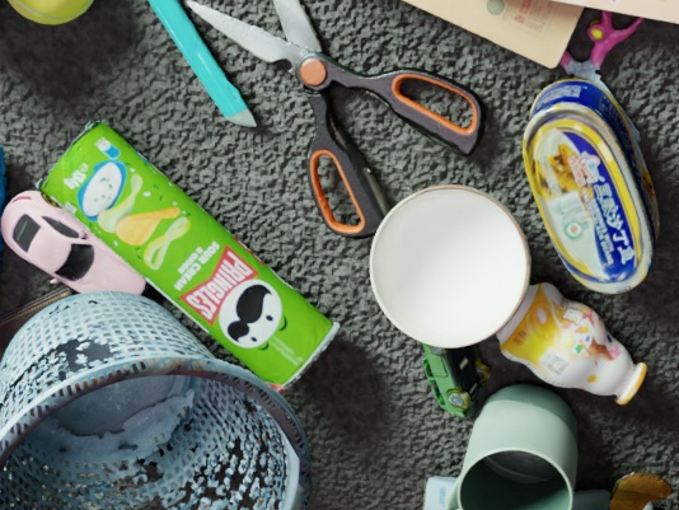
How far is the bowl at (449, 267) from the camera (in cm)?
83.5
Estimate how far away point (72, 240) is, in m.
0.883
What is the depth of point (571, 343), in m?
0.823
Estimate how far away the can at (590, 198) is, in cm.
80.6
